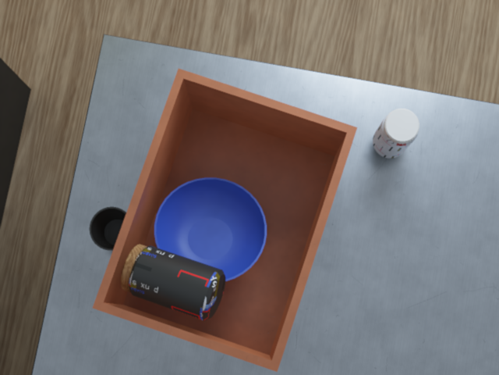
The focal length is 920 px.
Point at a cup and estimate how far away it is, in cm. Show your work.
Location: (107, 226)
Edge pixels: (98, 245), (112, 207)
Span in the image = sqrt((112 - 98)**2 + (245 - 207)**2) = 40 px
Real span ~ 7.0 cm
Distance from the camera = focal length * real span / span in the image = 920 * 7.0 / 40 = 161.0 cm
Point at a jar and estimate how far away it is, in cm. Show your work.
Location: (173, 281)
Edge pixels: (124, 265), (221, 298)
Span in the image = sqrt((221 - 124)**2 + (298 - 265)**2) = 102 px
Real span ~ 16.1 cm
Distance from the camera = focal length * real span / span in the image = 920 * 16.1 / 102 = 145.2 cm
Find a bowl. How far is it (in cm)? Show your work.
Location: (212, 225)
Edge pixels: (165, 200), (263, 248)
Span in the image = sqrt((263 - 165)**2 + (248 - 200)**2) = 109 px
Real span ~ 18.5 cm
Distance from the camera = focal length * real span / span in the image = 920 * 18.5 / 109 = 156.1 cm
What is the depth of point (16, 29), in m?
2.413
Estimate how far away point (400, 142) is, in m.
1.534
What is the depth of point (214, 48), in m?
2.403
